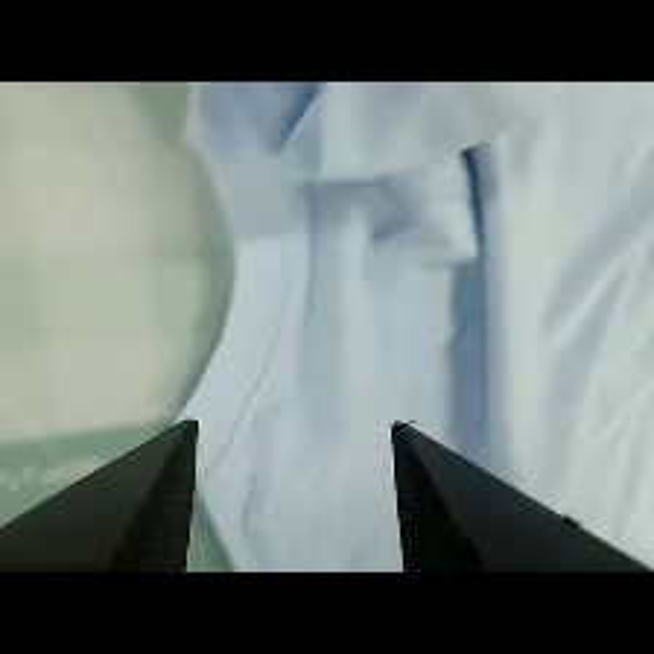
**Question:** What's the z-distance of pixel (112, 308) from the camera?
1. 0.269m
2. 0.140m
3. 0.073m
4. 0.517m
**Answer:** 1.

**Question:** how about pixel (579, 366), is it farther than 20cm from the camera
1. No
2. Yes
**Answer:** 2.

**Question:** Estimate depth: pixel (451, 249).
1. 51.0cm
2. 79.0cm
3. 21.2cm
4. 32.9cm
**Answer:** 4.

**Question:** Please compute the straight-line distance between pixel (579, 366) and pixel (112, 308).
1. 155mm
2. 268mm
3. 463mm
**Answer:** 2.

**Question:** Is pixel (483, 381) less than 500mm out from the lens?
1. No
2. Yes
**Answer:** 2.

